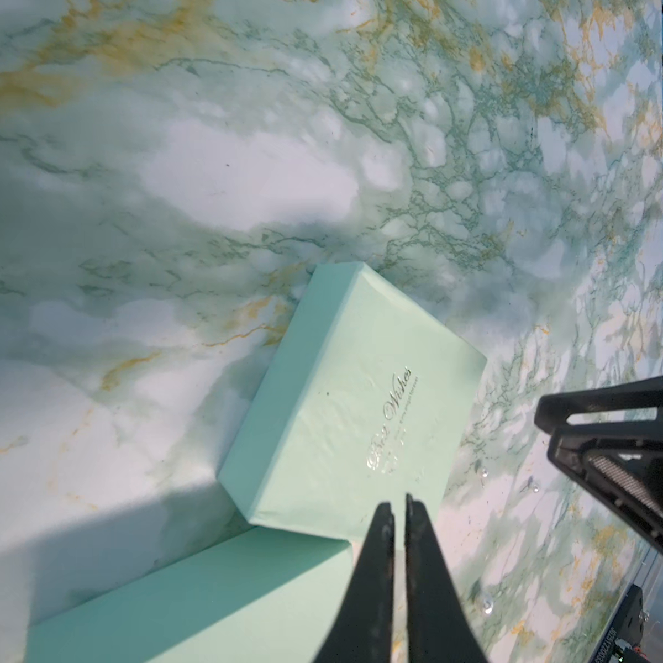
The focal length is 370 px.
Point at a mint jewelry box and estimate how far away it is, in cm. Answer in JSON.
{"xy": [351, 396], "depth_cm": 14.2}
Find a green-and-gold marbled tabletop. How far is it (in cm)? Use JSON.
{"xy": [191, 173], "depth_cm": 13.4}
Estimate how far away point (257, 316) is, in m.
0.15
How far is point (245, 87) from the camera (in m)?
0.14
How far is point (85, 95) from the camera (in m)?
0.11
